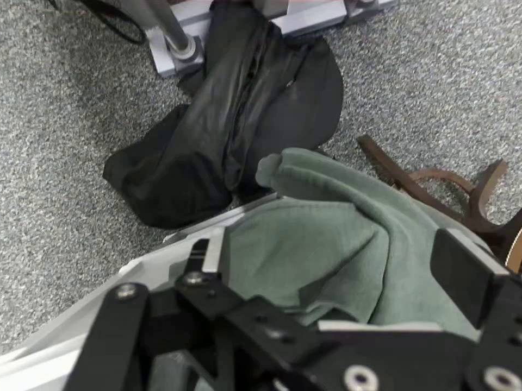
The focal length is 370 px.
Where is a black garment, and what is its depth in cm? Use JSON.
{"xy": [241, 125], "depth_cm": 80.6}
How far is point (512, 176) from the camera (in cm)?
99.3
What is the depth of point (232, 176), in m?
0.820
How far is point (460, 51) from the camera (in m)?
0.971
